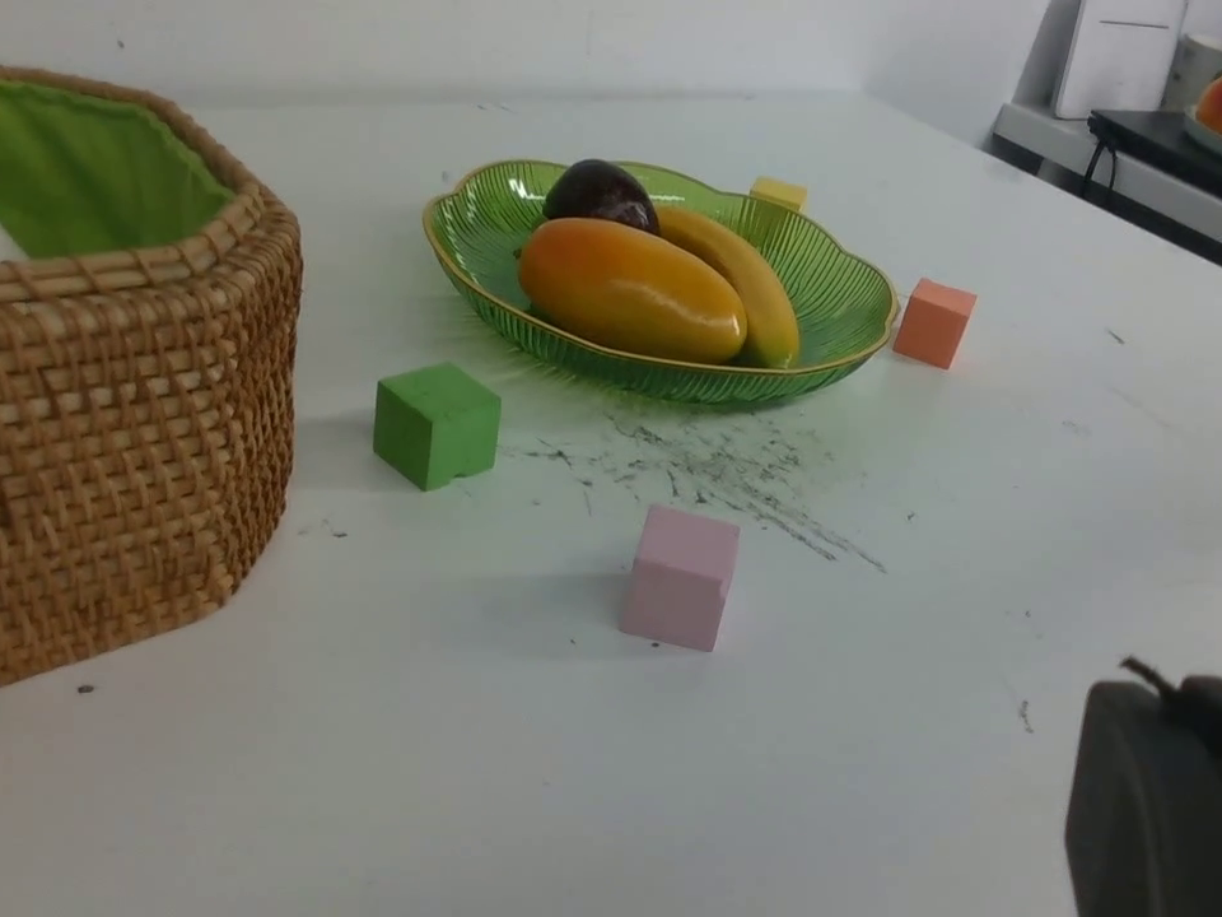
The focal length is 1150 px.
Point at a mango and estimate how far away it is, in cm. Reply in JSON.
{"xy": [630, 288], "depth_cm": 54.8}
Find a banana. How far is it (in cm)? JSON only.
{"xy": [744, 275], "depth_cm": 59.3}
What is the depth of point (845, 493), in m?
0.55
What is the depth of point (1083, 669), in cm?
47.9
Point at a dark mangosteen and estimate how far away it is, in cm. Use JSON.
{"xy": [598, 195], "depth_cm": 60.6}
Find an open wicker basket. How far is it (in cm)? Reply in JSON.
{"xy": [82, 420], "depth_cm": 30.4}
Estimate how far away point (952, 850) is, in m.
0.38
